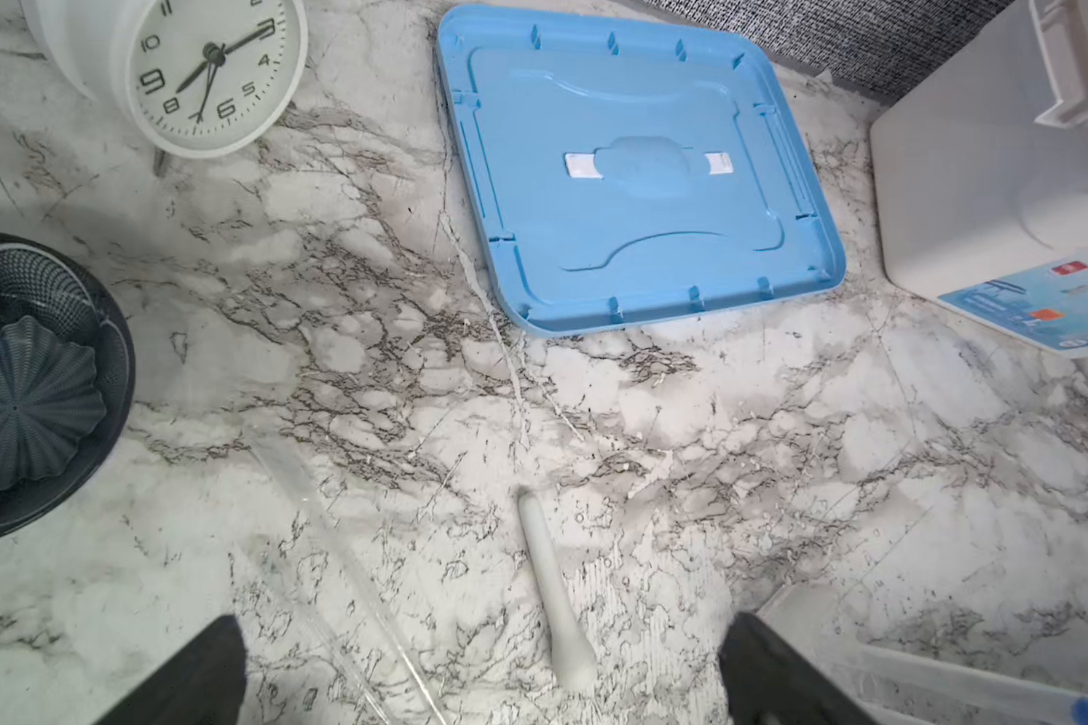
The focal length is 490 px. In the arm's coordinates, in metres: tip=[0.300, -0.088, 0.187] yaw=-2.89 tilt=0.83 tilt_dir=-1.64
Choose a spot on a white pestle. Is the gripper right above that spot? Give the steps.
White pestle: pixel (574, 658)
Going straight down, the gripper lands at: (364, 575)
Error right in the image ≈ 0.110 m
Error up in the image ≈ -0.041 m
Image right, in the arm's axes = (cos(yaw), sin(yaw)) = (cos(-2.89), sin(-2.89)) = (-0.969, -0.249)
Image up, in the arm's axes = (-sin(yaw), cos(yaw)) = (0.249, -0.969)
Move = error right * image right + error up * image up = 0.110 * (-0.969, -0.249) + (-0.041) * (0.249, -0.969) = (-0.117, 0.012) m
Goal = tip + move = (0.300, -0.088) + (-0.117, 0.012) = (0.183, -0.076) m
Distance to move = sqrt((-0.117)^2 + 0.012^2) = 0.118 m
Lined up (within 0.02 m)? 0.118 >= 0.02, so no
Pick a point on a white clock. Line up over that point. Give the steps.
White clock: pixel (162, 6)
Going straight down, the gripper lands at: (364, 575)
Error right in the image ≈ -0.109 m
Error up in the image ≈ 0.218 m
Image right, in the arm's axes = (cos(yaw), sin(yaw)) = (cos(-2.89), sin(-2.89)) = (-0.969, -0.249)
Image up, in the arm's axes = (-sin(yaw), cos(yaw)) = (0.249, -0.969)
Move = error right * image right + error up * image up = -0.109 * (-0.969, -0.249) + 0.218 * (0.249, -0.969) = (0.160, -0.184) m
Goal = tip + move = (0.300, -0.088) + (0.160, -0.184) = (0.460, -0.272) m
Distance to move = sqrt(0.160^2 + (-0.184)^2) = 0.244 m
Lined up already (within 0.02 m)? 0.244 >= 0.02, so no
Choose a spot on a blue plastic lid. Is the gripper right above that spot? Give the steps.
Blue plastic lid: pixel (647, 197)
Going straight down, the gripper lands at: (364, 575)
Error right in the image ≈ 0.199 m
Error up in the image ≈ 0.252 m
Image right, in the arm's axes = (cos(yaw), sin(yaw)) = (cos(-2.89), sin(-2.89)) = (-0.969, -0.249)
Image up, in the arm's axes = (-sin(yaw), cos(yaw)) = (0.249, -0.969)
Move = error right * image right + error up * image up = 0.199 * (-0.969, -0.249) + 0.252 * (0.249, -0.969) = (-0.130, -0.294) m
Goal = tip + move = (0.300, -0.088) + (-0.130, -0.294) = (0.170, -0.382) m
Distance to move = sqrt((-0.130)^2 + (-0.294)^2) = 0.321 m
Lined up (within 0.02 m)? 0.321 >= 0.02, so no
